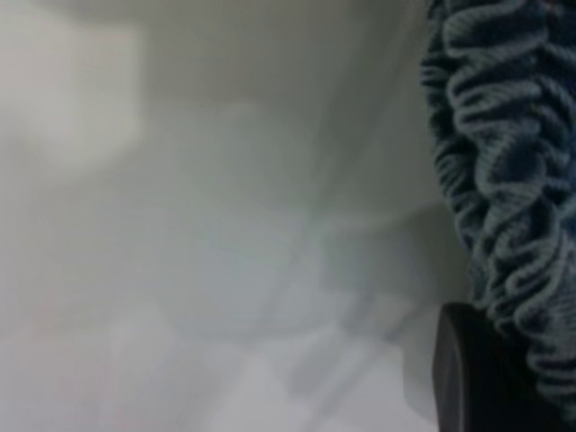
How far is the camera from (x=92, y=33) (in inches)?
5.48

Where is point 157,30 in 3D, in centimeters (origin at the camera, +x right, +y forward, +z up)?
(-3.5, 14.2, 4.9)

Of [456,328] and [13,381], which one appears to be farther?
[13,381]

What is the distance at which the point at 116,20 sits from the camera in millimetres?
139

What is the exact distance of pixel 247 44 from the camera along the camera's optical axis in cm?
14.8

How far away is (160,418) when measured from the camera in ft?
0.60

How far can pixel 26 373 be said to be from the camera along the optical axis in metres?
0.17

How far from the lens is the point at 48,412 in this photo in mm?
172

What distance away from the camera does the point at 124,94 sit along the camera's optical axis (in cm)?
14.6

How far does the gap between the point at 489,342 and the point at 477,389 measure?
0.02 metres

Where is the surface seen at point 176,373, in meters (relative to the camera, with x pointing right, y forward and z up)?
(-0.038, 0.178, -0.049)

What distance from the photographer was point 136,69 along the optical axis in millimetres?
144

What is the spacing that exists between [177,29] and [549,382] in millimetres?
118

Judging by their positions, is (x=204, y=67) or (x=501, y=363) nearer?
(x=501, y=363)

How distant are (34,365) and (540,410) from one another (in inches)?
5.54

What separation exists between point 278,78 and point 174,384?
102 mm

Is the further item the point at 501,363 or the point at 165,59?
the point at 165,59
